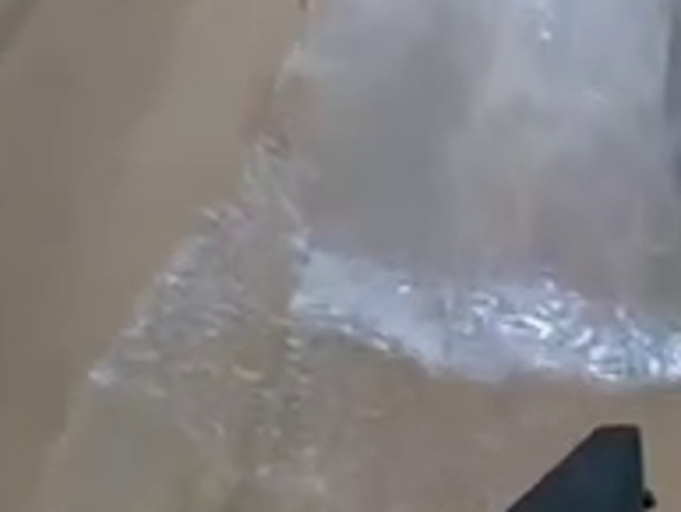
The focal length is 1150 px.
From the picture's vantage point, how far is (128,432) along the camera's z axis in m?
0.274

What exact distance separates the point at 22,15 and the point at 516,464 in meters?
0.209

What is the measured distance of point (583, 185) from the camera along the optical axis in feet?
0.976

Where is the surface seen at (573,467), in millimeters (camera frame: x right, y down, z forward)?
(20, 18, 97)

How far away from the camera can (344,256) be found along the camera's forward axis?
30.6 cm

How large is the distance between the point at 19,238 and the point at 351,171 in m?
0.086

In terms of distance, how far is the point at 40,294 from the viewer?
0.990ft

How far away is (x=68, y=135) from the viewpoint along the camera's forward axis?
338 mm

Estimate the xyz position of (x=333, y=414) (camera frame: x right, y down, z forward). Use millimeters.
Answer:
(0, 37, 274)

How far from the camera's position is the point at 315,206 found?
317 millimetres

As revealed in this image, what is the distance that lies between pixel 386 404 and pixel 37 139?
129mm

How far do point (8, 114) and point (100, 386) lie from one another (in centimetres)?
9.9

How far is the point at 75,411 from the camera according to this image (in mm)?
278

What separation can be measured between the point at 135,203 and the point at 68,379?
57 millimetres

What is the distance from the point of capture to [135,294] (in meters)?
0.300

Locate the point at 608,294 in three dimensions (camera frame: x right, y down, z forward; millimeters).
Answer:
(70, 10, 293)

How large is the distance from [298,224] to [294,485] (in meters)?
0.079

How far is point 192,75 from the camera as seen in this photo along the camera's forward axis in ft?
1.158
